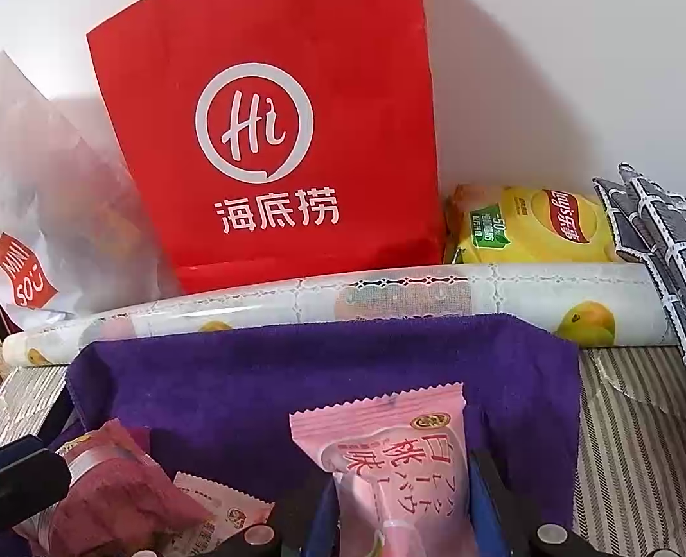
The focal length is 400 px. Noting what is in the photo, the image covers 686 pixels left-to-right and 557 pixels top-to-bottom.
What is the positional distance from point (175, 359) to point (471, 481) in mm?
238

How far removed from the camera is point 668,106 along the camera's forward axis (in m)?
0.249

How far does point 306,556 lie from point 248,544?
1.3 cm

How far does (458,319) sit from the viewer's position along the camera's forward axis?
0.223 meters

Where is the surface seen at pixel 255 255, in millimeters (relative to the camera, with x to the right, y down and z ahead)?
(-67, -20, 303)

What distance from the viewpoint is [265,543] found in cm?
6.8

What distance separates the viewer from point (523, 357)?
0.639 ft

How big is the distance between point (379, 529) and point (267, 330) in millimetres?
180

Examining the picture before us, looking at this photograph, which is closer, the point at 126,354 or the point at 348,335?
the point at 348,335

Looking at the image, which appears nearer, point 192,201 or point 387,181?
point 387,181

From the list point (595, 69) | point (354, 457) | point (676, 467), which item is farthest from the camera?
point (595, 69)

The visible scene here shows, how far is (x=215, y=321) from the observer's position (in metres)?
0.264

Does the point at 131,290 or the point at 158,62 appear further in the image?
the point at 131,290

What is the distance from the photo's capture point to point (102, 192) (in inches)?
12.34

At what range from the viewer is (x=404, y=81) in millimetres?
203

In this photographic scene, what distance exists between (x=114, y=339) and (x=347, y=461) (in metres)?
0.265

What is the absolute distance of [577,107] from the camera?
28.3cm

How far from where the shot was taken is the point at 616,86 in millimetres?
259

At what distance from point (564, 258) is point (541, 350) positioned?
10.5 centimetres

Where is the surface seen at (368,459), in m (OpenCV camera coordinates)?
(0.006, 0.048, 0.098)

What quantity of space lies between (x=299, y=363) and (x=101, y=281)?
0.215m

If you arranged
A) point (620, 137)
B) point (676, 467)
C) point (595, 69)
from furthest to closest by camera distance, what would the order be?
point (620, 137) → point (595, 69) → point (676, 467)

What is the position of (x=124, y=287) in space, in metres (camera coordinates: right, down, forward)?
(-0.205, -0.001, 0.330)
